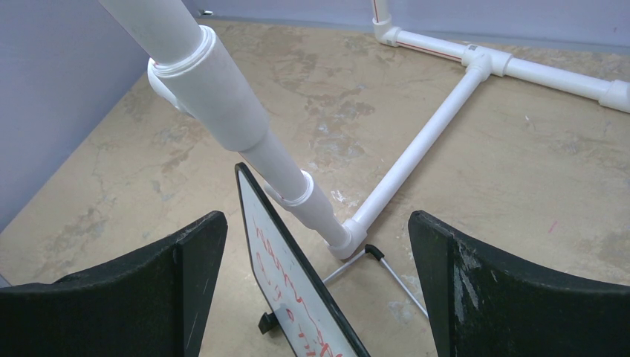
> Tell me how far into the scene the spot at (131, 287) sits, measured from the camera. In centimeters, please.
7.5 cm
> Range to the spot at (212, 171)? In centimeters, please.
55.9 cm
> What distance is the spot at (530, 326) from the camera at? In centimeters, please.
6.4 cm
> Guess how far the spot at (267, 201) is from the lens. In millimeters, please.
236 mm
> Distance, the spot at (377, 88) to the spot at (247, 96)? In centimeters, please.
41.7 cm
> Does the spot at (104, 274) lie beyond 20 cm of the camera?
no
